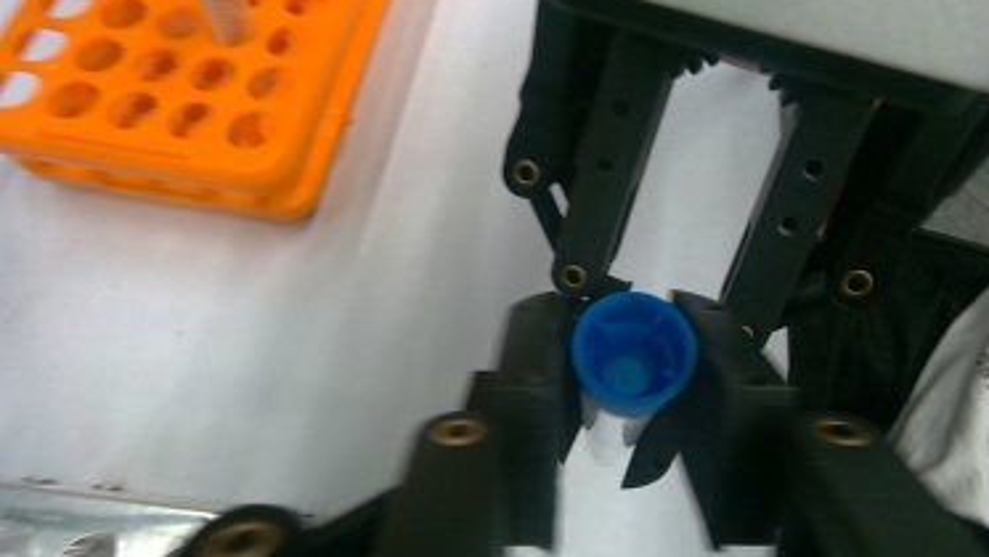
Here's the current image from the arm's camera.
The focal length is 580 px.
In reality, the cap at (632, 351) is 1.9 centimeters wide.
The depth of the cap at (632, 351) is 9.6 centimeters.
